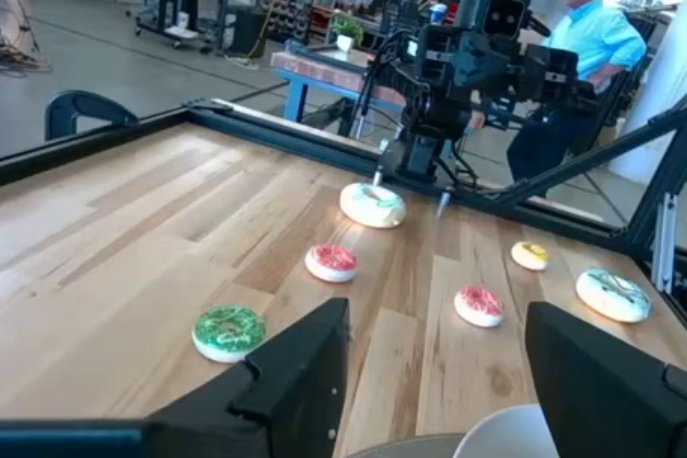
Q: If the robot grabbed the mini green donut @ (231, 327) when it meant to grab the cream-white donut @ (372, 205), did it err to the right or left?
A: Left
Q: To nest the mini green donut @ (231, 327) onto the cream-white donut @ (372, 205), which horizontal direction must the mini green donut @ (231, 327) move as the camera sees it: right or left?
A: Right
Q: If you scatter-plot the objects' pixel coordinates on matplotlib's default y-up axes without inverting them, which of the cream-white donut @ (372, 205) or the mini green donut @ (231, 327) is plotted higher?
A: The mini green donut
